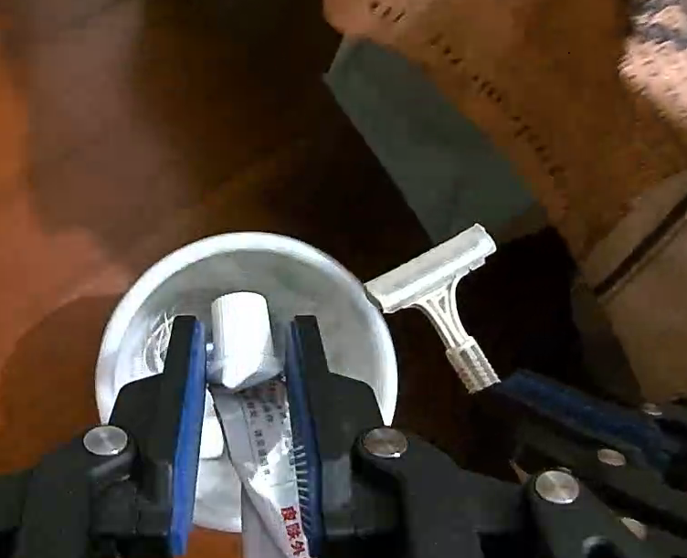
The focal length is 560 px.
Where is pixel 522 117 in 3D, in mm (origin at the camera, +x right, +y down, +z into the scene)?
(99, -84, 285)

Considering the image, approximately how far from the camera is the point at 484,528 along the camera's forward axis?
0.074 meters

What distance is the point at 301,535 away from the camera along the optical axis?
11.6 centimetres

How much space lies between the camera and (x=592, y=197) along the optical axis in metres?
0.277

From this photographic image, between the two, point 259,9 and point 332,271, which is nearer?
point 332,271

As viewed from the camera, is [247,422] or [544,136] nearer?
[247,422]

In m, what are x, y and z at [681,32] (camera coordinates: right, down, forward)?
(0.160, -0.102, 0.204)

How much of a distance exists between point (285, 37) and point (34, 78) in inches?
10.67

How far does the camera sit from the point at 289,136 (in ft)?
1.812

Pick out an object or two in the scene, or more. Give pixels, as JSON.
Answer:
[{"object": "cap-forward tube", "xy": [302, 529]}]

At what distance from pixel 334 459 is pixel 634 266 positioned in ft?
0.844

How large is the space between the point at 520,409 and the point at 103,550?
0.367 feet

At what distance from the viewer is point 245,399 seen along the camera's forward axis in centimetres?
12.1

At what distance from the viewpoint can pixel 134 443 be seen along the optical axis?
0.079 m

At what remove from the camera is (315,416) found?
0.091 meters

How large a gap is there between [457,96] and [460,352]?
16.5 cm

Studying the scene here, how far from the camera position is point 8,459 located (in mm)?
412

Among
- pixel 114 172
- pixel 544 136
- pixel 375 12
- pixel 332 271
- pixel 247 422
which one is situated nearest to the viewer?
pixel 247 422
